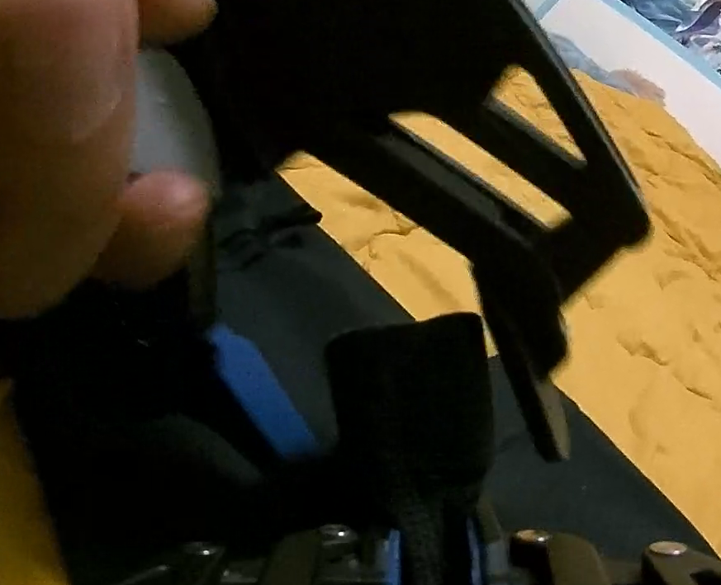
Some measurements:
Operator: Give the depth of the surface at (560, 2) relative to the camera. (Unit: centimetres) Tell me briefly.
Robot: Approximately 201 centimetres.
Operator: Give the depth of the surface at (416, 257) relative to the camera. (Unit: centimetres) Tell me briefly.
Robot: Approximately 41 centimetres.
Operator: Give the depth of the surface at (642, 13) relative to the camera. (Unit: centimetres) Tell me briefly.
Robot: Approximately 187 centimetres.
